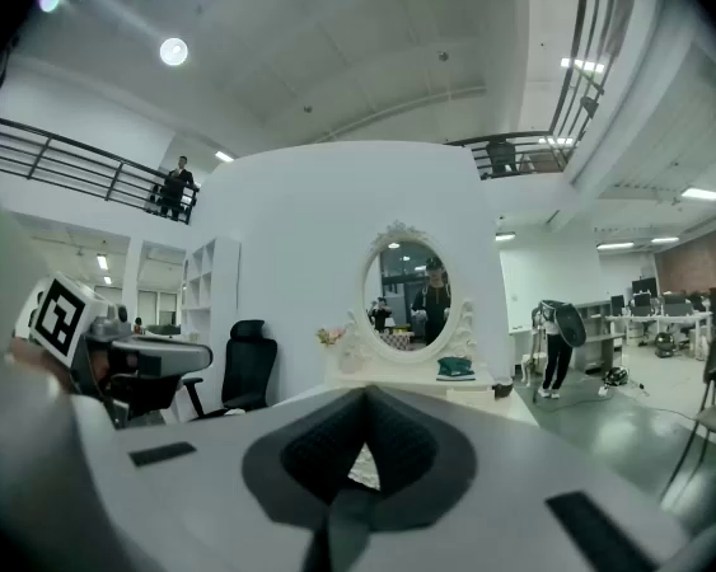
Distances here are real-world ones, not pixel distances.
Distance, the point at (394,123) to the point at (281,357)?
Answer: approx. 200.6 inches
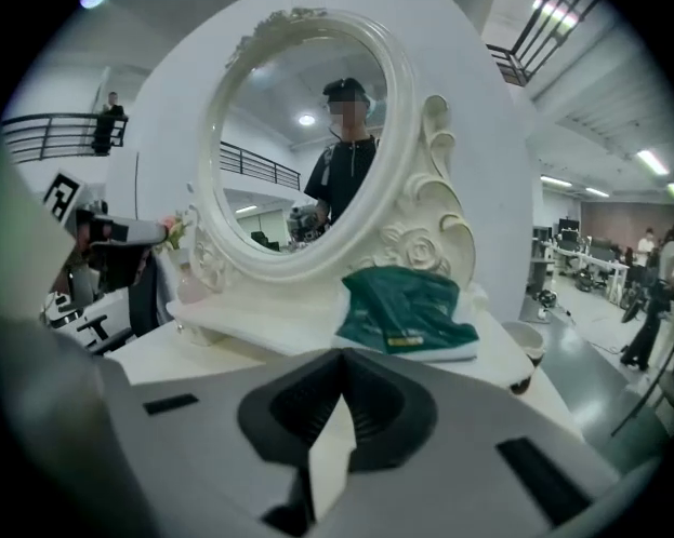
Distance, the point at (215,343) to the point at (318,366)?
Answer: approx. 16.0 inches
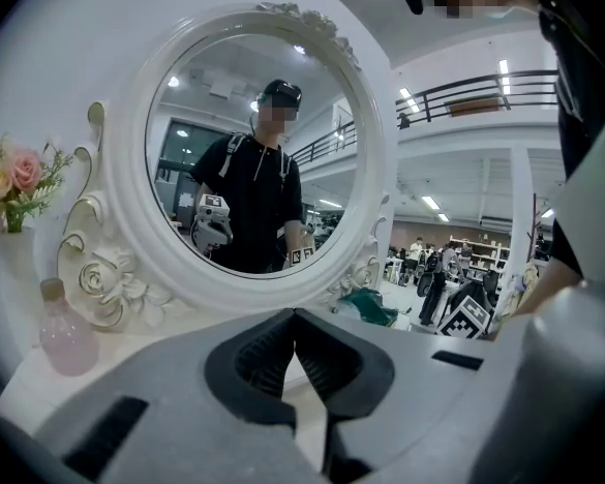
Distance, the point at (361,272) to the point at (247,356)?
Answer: approx. 13.9 inches
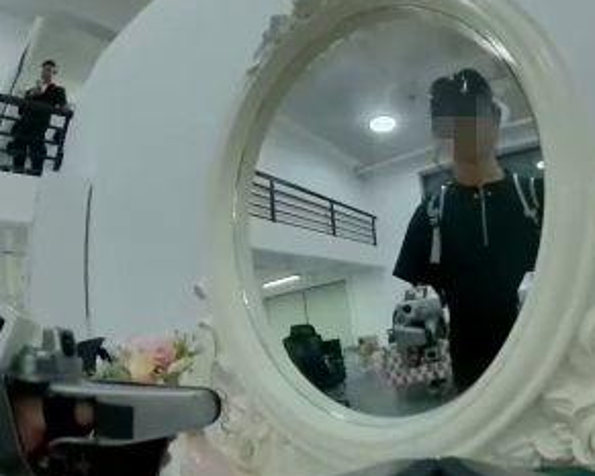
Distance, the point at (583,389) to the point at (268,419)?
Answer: approx. 15.4 inches
